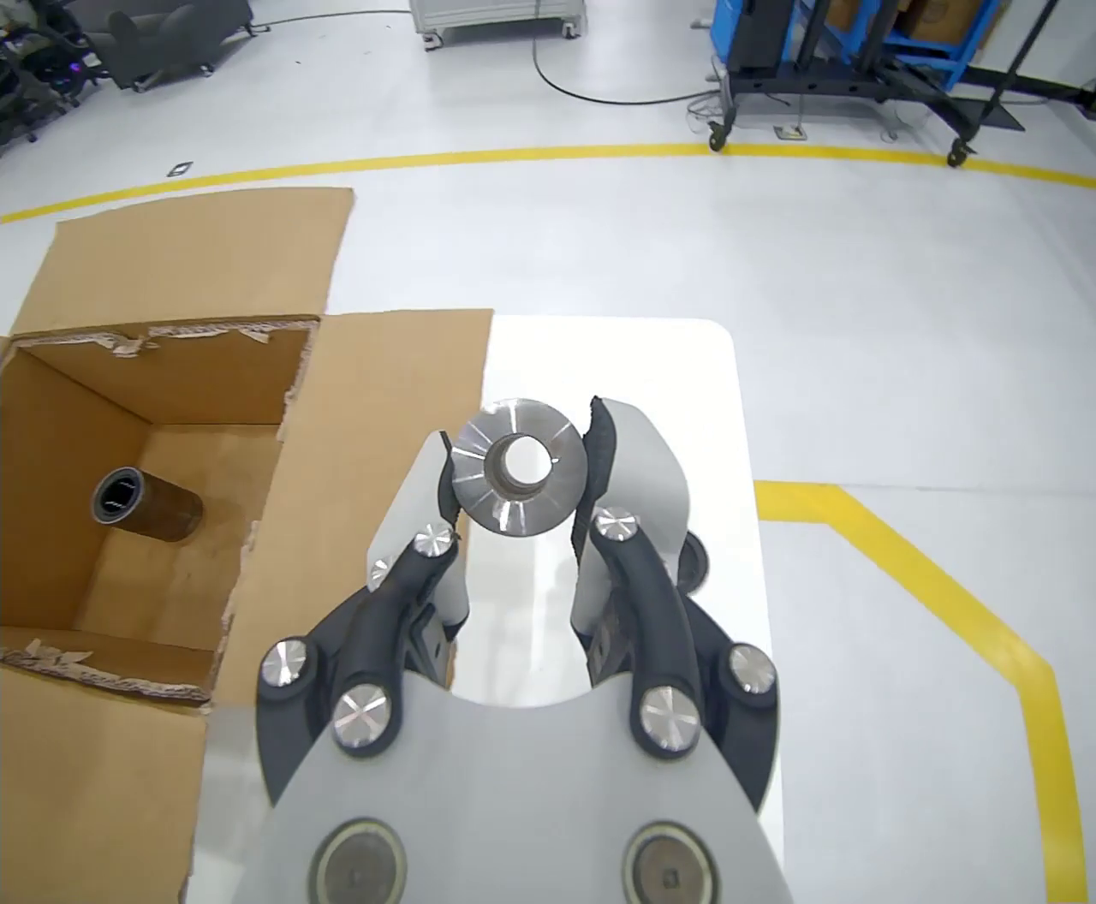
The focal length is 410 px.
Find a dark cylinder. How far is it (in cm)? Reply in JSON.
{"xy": [131, 500], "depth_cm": 32.3}
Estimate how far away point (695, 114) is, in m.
1.74
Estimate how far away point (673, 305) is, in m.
1.24
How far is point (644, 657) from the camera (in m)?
0.06
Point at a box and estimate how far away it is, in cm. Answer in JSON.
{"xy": [176, 343], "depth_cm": 30.1}
